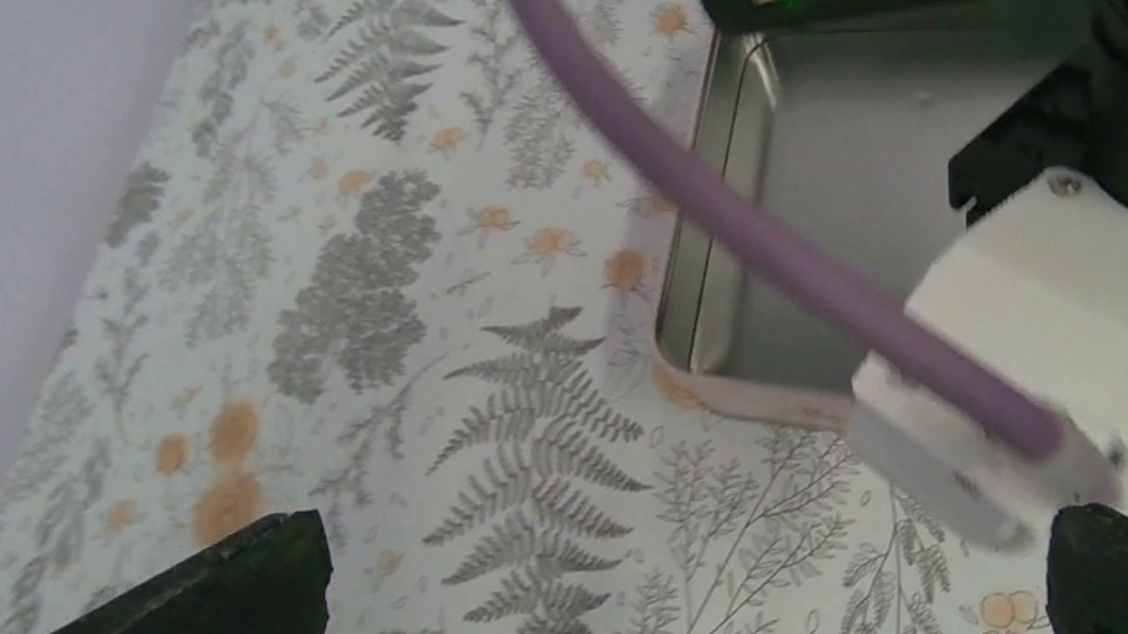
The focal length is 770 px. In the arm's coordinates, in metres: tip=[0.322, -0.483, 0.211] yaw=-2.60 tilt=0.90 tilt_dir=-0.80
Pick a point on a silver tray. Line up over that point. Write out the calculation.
Silver tray: at (841, 110)
Going straight down, the gripper lands at: (845, 600)
Error right in the picture ~ 0.018 m
Error up in the picture ~ 0.200 m
Picture right, in the arm's axes = (cos(yaw), sin(yaw)) = (cos(-2.60), sin(-2.60)) = (-0.857, -0.516)
Picture up, in the arm's axes = (-sin(yaw), cos(yaw)) = (0.516, -0.857)
Move = error right * picture right + error up * picture up = 0.018 * (-0.857, -0.516) + 0.200 * (0.516, -0.857) = (0.088, -0.181) m
New position = tip + move = (0.322, -0.483) + (0.088, -0.181) = (0.410, -0.664) m
Distance to move = sqrt(0.088**2 + (-0.181)**2) = 0.201 m
Lined up to begin with (within 0.02 m)? 0.201 >= 0.02, so no
